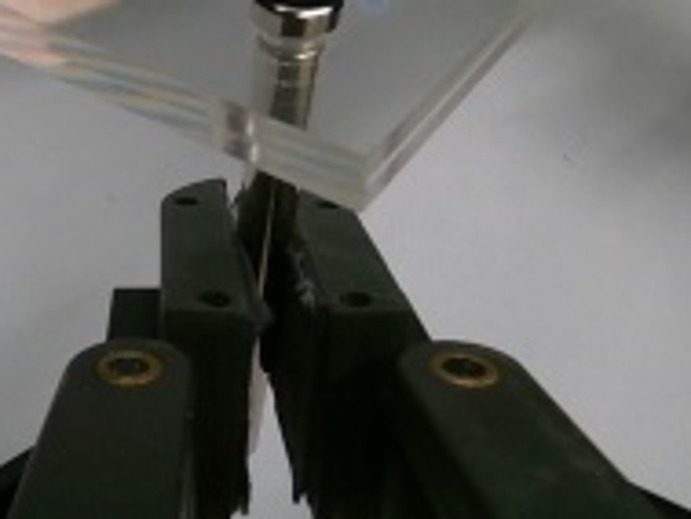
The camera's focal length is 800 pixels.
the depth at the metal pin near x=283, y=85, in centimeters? 8.6 cm
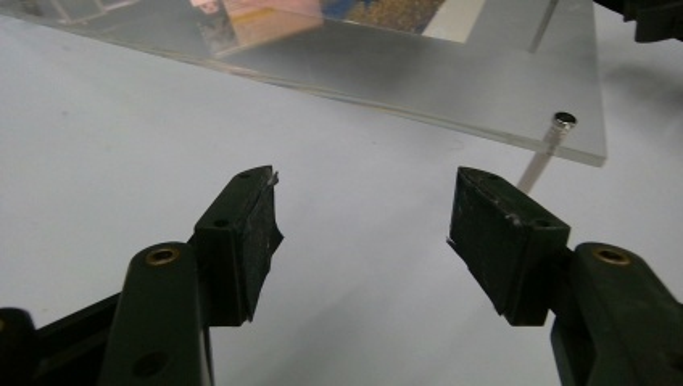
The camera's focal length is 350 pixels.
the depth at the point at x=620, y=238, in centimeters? 19.0 cm
